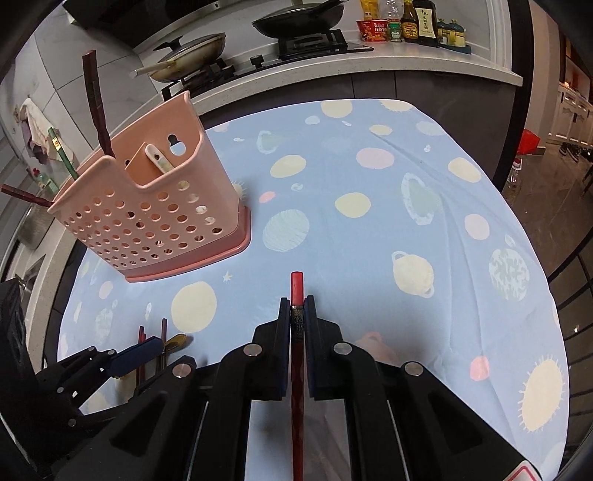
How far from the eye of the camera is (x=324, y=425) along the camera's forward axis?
11.7 cm

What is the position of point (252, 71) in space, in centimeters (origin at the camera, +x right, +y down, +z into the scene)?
(-12.8, -49.6, 49.0)

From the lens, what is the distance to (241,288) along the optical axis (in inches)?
7.58

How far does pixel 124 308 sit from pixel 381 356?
0.277 meters

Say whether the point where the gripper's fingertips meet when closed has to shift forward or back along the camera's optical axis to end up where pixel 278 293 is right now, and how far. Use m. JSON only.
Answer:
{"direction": "forward", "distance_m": 0.053}

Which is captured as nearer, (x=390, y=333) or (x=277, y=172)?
(x=390, y=333)

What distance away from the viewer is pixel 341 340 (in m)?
0.088

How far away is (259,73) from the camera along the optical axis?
1.521ft

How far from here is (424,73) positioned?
0.408 metres

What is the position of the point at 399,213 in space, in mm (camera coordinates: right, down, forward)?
(94, -33, 198)

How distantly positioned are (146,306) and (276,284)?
0.155m

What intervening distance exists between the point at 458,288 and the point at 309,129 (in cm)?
29.7

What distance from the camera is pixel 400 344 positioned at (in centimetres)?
13.8

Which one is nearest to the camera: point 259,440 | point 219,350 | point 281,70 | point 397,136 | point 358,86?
point 259,440

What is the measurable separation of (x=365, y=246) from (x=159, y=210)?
0.565 ft

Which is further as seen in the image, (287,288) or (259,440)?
(287,288)

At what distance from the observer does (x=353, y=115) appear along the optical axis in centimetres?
31.7

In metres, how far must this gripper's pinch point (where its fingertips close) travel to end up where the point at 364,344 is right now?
0.055

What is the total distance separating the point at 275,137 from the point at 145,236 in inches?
9.79

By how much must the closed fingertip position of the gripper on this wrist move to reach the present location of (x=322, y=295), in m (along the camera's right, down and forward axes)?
(0.018, -0.001, 0.043)

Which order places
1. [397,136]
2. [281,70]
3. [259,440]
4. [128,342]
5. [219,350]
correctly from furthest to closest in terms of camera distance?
[281,70] > [397,136] > [128,342] > [219,350] > [259,440]

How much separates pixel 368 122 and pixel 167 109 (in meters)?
0.280

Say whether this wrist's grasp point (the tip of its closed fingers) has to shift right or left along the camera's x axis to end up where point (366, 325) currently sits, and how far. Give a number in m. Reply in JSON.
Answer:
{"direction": "right", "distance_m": 0.047}

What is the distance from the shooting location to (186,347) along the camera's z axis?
171mm

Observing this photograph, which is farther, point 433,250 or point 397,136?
point 397,136

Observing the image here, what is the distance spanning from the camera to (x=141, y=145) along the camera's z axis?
0.156 metres

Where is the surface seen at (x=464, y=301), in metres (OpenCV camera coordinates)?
(0.128, 0.041, 0.139)
